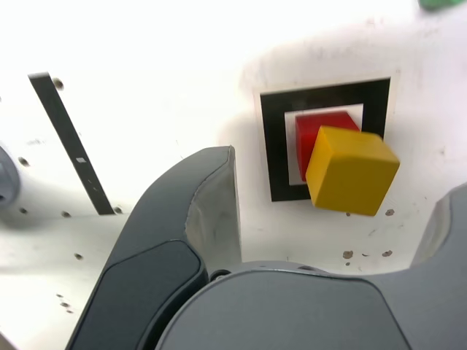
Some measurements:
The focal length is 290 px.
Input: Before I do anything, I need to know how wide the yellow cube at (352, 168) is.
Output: 0.054 meters
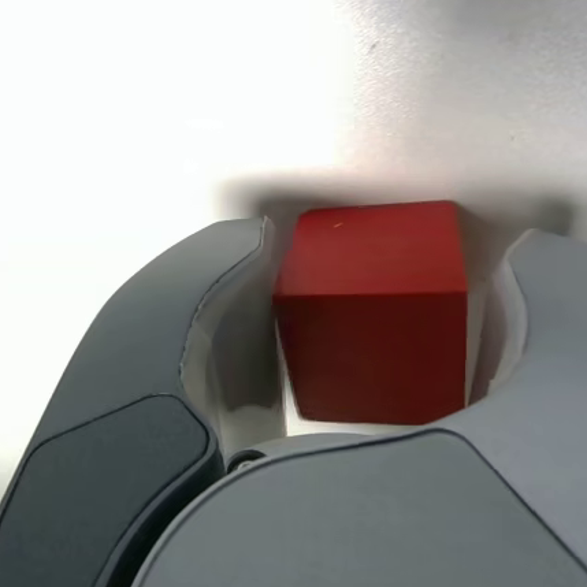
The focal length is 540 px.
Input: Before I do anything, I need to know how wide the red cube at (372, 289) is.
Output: 0.039 meters
